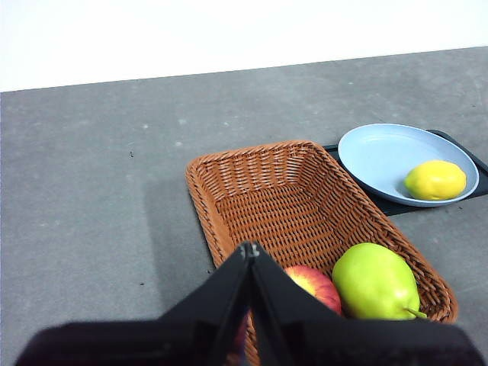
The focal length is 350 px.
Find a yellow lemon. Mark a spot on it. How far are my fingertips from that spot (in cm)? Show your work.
Where the fingertips would meet: at (249, 253), depth ≈ 13.3 cm
Yellow lemon: at (436, 179), depth ≈ 45.7 cm
Ahead = object depth - fingertip depth = 45.7 - 13.3 = 32.4 cm
Right of the fingertips ≈ 24.5 cm
Down from the fingertips ≈ -3.2 cm
Total distance = √(ahead² + right² + down²) = √(32.4² + 24.5² + (-3.2)²) = 40.7 cm
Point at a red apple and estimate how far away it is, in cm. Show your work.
Location: (307, 277)
Opposite edges: (292, 266), (340, 301)
Size in the image = √((340 - 292)² + (301 - 266)²) = 59 px
Real size ≈ 4.9 cm
Depth = focal length · real size / size in the image = 350 · 4.9 / 59 = 29.1 cm
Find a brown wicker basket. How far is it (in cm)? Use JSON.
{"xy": [282, 194], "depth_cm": 48.3}
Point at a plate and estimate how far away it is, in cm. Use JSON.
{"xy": [378, 152], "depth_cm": 57.9}
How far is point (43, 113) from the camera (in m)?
0.641
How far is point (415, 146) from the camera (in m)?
0.593
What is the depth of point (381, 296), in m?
0.292
